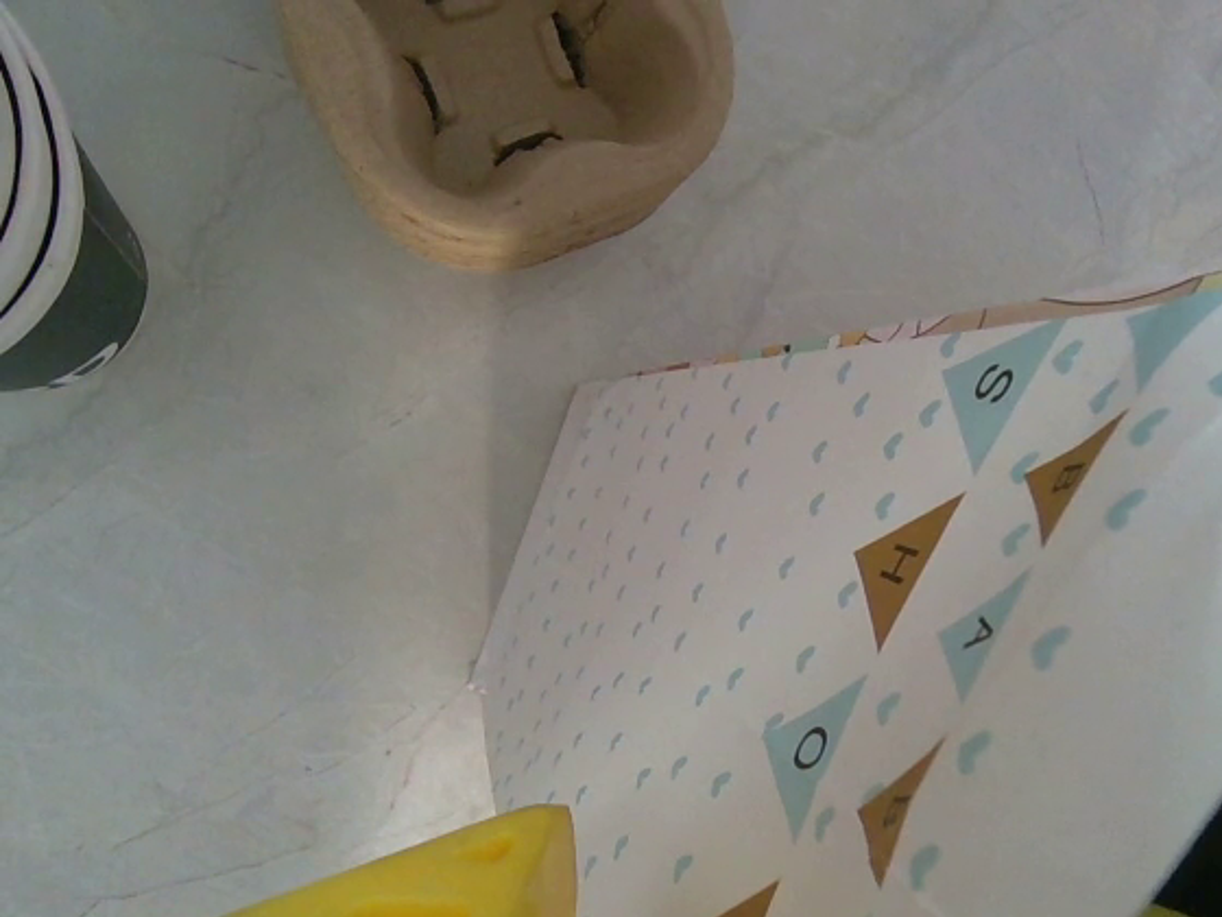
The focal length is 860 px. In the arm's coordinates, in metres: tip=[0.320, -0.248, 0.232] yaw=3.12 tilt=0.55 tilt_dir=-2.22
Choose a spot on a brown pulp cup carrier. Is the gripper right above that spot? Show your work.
Brown pulp cup carrier: pixel (507, 132)
Going straight down, the gripper lands at: (693, 850)
Gap right in the picture: about 0.005 m (measured parallel to the ground, though from here the point appears left of the landing spot)
Gap up in the picture: about 0.147 m
Picture right, in the arm's axes = (cos(yaw), sin(yaw)) = (cos(3.12), sin(3.12)) = (-1.000, 0.022)
Picture up, in the arm's axes = (-sin(yaw), cos(yaw)) = (-0.022, -1.000)
Move = gap right * picture right + gap up * picture up = 0.005 * (-1.000, 0.022) + 0.147 * (-0.022, -1.000) = (-0.008, -0.147) m
Goal = tip + move = (0.320, -0.248) + (-0.008, -0.147) = (0.312, -0.395) m
Distance to move = sqrt((-0.008)^2 + (-0.147)^2) = 0.147 m
Lined up (within 0.02 m)? 0.147 >= 0.02, so no
